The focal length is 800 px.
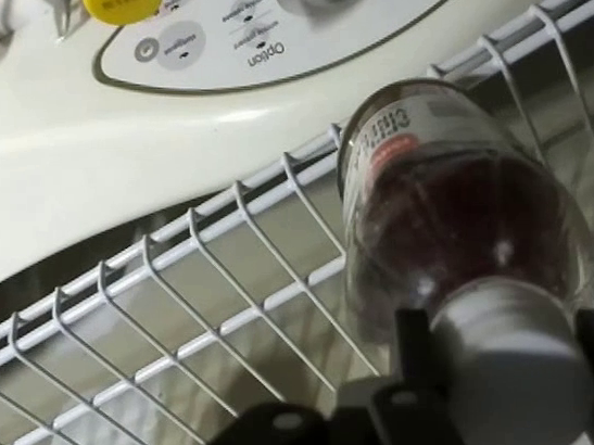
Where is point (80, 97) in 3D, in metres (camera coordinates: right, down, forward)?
(-0.141, -0.082, 0.546)

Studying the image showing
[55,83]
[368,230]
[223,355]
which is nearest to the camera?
[368,230]

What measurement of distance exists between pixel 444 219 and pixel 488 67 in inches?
6.41

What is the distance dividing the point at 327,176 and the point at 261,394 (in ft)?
0.464

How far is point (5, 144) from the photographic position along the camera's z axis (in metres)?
0.555

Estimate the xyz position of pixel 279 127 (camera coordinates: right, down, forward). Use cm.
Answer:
(-1.0, -5.9, 50.5)

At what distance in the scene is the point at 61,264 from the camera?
0.659m

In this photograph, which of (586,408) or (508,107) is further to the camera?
(508,107)

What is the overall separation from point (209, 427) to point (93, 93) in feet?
0.791

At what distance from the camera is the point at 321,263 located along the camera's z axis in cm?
37.6

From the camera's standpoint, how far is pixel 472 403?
14.7cm

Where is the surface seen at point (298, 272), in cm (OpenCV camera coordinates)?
(0.1, 2.4, 37.4)

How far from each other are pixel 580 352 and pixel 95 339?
10.83 inches

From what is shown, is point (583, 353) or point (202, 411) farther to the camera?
point (202, 411)

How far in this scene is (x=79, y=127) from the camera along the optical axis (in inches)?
21.23

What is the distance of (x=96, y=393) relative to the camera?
0.397m

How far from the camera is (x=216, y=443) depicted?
0.372 feet

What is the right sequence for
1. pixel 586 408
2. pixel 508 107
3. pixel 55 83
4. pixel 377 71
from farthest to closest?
pixel 55 83 > pixel 377 71 > pixel 508 107 > pixel 586 408

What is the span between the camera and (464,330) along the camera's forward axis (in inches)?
5.93

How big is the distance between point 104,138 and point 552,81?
0.308 meters

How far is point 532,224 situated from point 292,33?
0.349 meters

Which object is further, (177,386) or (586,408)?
(177,386)

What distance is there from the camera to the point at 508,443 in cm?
14.9
